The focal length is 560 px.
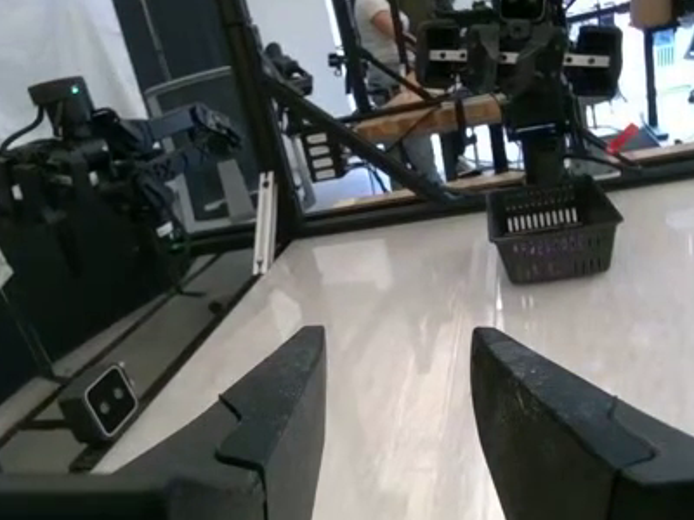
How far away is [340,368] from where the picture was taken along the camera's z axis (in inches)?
19.29

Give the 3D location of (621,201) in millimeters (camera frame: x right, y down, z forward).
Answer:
(335, -71, 677)

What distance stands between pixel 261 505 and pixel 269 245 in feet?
2.35

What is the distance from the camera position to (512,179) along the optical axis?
0.77 metres

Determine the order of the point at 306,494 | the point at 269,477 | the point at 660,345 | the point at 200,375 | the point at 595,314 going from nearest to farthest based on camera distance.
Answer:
the point at 269,477, the point at 306,494, the point at 660,345, the point at 595,314, the point at 200,375

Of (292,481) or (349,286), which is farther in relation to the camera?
(349,286)

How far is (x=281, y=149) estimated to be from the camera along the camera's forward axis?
0.82 metres

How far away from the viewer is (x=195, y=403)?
0.50 metres

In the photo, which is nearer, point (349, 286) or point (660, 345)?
point (660, 345)

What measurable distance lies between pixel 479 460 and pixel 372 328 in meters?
0.21

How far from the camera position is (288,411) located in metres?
0.07

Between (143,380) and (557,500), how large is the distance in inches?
21.67

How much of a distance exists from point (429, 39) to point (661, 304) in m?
0.33

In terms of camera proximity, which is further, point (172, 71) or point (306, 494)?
point (172, 71)

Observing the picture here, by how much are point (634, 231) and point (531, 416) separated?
589 millimetres

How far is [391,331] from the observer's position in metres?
0.53

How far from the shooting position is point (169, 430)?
0.47 m

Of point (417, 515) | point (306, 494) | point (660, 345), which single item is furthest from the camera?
point (660, 345)

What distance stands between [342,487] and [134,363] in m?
0.34

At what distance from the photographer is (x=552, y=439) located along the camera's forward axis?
7.3 cm

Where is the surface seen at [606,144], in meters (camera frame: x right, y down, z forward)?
(0.338, -0.150, 0.725)

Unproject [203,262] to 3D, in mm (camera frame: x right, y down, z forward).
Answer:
(-223, 4, 885)

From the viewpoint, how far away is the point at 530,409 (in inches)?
3.10
